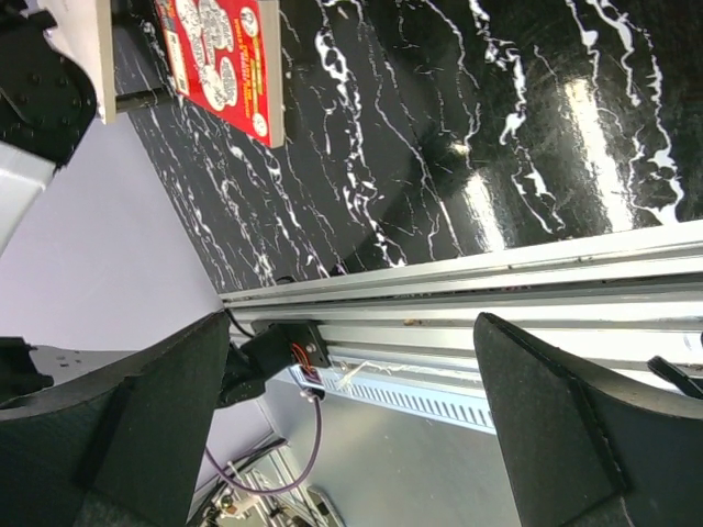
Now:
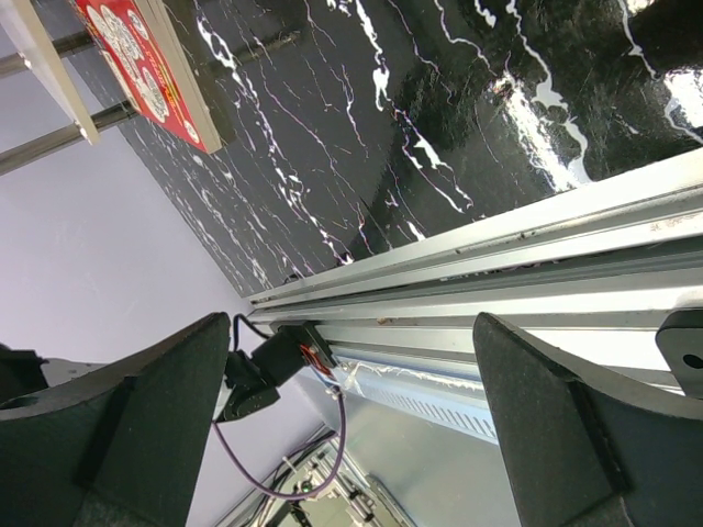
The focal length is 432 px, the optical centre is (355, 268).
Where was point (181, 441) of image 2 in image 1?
on the gripper
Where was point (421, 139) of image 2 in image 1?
[534, 172]
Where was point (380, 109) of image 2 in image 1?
[503, 143]
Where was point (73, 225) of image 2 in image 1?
[49, 191]
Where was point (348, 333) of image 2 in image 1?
[358, 333]
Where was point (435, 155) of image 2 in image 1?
[543, 186]
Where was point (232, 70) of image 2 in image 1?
[339, 82]
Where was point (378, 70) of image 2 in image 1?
[514, 115]
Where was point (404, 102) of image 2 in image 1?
[530, 142]
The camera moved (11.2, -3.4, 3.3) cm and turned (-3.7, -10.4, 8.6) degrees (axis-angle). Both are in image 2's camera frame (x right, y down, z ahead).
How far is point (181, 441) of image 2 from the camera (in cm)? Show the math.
Same point in image 1: it moves with the camera, so can't triangulate
Estimated depth ≈ 11.0 cm
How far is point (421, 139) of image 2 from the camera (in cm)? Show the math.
Same point in image 1: (534, 172)
Lens distortion: small
Without the rotation = (534, 172) rotated by (3.7, 10.4, -8.6) degrees = (618, 96)
Disparity in x = 618 − 421 = 197 px
Pixels from centre = 618 − 355 = 263 px
Depth = (focal length × move right − pixels from centre × move ahead) ÷ disparity = (432 × 11.2 − 263 × 3.3) ÷ 197 = (4838.4 − 867.9) ÷ 197 = 3970.5 ÷ 197 = 20.2 cm
